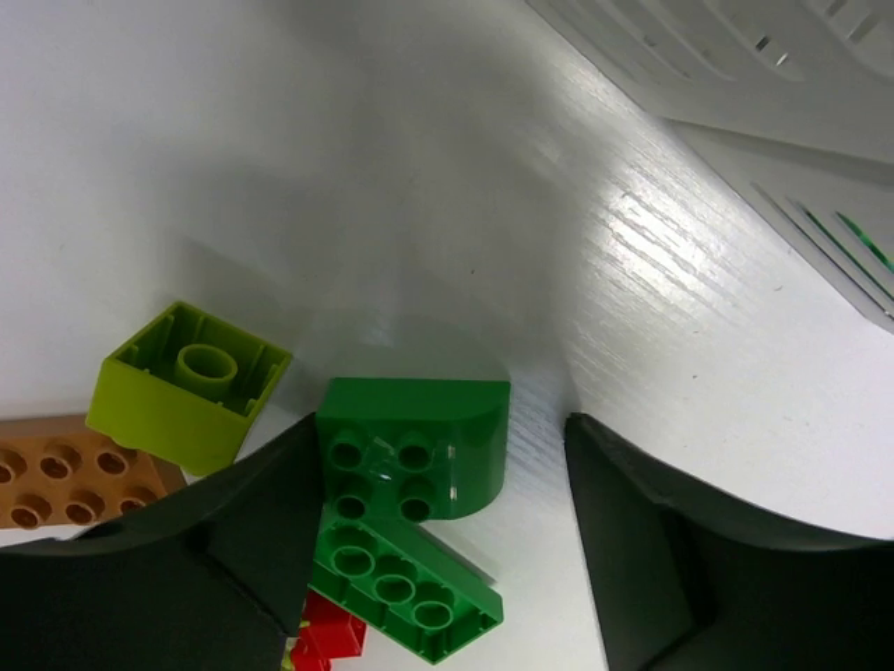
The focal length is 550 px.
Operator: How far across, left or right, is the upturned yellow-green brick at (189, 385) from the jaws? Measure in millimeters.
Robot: Left: 55 mm.
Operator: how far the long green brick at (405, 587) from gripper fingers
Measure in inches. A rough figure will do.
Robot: 2 in.
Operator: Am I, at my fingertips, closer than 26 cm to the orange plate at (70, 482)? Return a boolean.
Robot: True
